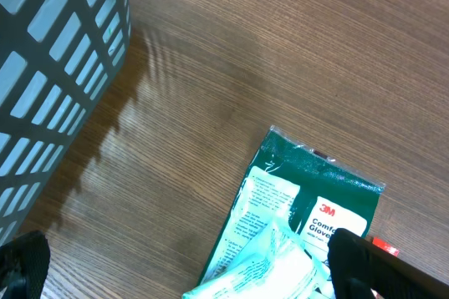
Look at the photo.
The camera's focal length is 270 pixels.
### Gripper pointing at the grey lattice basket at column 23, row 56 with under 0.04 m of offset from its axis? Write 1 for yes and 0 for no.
0

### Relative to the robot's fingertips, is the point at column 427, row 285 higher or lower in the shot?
lower

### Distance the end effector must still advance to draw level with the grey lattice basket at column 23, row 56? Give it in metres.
approx. 0.055 m

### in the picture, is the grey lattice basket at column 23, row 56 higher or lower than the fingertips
higher

